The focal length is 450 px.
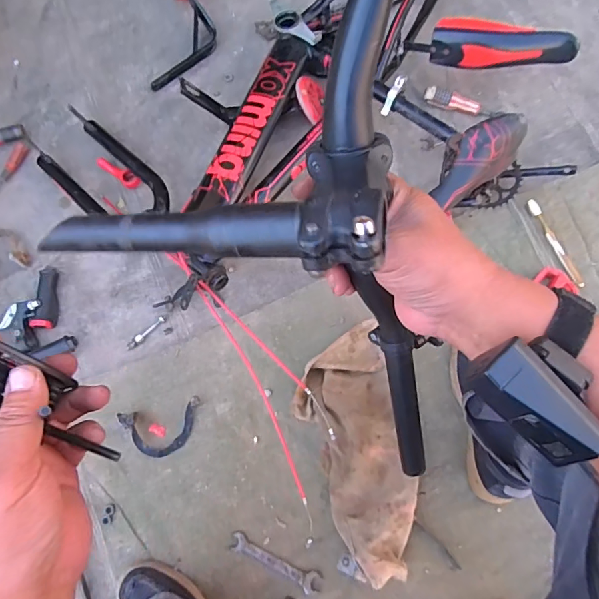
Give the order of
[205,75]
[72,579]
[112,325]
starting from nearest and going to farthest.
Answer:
[72,579]
[112,325]
[205,75]

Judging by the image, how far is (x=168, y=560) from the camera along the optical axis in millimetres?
692

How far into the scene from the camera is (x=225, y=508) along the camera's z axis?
71.0cm

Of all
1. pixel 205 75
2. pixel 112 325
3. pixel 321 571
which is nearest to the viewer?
pixel 321 571

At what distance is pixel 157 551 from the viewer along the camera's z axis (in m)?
0.69

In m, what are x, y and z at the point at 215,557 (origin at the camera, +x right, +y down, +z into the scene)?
(-0.128, 0.393, 0.693)

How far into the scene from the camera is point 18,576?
0.22 m

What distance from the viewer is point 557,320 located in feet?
0.82

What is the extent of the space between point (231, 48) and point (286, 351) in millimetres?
631

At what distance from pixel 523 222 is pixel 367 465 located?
521 millimetres

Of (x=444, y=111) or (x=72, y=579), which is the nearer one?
(x=72, y=579)

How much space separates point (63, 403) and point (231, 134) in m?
0.60

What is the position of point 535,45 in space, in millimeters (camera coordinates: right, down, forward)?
(391, -422, 754)

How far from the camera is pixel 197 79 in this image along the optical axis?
2.897 feet

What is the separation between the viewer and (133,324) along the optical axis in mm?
776

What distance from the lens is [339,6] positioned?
0.89m

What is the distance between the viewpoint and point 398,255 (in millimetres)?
261

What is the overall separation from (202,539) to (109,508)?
0.15m

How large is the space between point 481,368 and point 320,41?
77.6 cm

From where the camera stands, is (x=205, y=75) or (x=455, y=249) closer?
(x=455, y=249)

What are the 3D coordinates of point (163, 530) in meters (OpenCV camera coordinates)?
(-0.209, 0.357, 0.700)

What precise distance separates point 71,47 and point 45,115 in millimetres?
161
